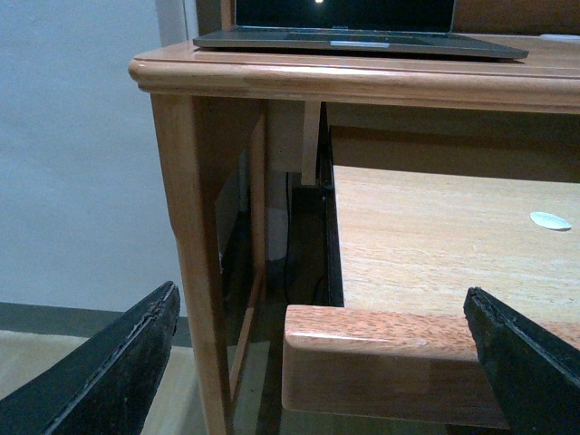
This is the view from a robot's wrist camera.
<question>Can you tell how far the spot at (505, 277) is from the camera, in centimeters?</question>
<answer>roughly 19.4 cm</answer>
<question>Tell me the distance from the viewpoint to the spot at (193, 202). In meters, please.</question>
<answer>roughly 0.361 m</answer>
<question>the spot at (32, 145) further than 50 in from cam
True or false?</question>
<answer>false</answer>
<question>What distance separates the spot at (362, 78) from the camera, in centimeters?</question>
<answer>roughly 27.3 cm</answer>
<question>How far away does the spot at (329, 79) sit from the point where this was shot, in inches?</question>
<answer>roughly 10.8 in</answer>
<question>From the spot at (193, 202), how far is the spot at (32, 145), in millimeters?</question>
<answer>roughly 489 mm</answer>
